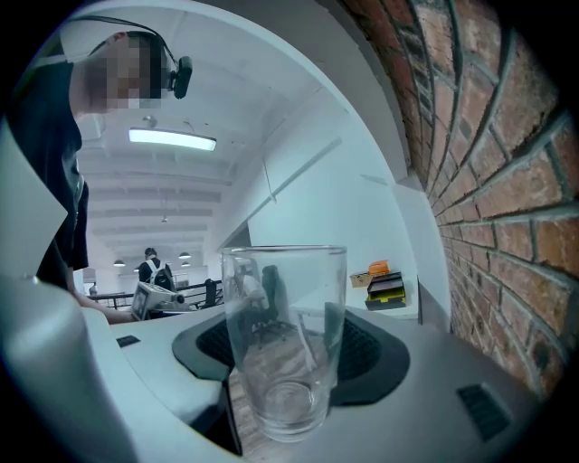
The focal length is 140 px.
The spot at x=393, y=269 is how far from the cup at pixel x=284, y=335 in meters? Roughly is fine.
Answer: 1.2 metres
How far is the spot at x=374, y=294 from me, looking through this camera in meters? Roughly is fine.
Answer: 0.7 metres
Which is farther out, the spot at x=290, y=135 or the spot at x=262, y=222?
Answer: the spot at x=262, y=222
